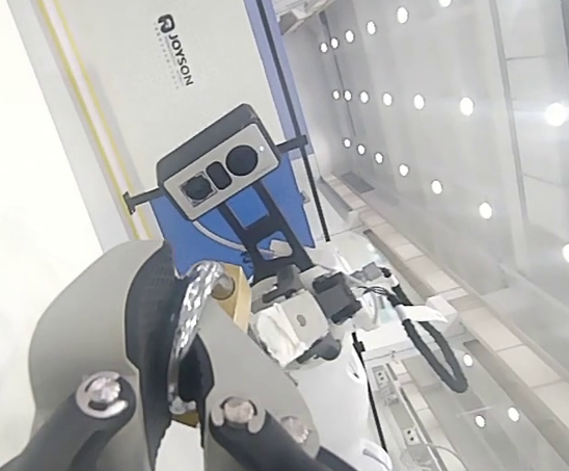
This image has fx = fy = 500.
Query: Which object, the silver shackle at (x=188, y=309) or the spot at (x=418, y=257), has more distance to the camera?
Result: The spot at (x=418, y=257).
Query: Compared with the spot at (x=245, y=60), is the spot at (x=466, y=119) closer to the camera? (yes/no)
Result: No.
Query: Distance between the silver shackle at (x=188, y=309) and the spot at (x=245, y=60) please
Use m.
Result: 2.78 meters.
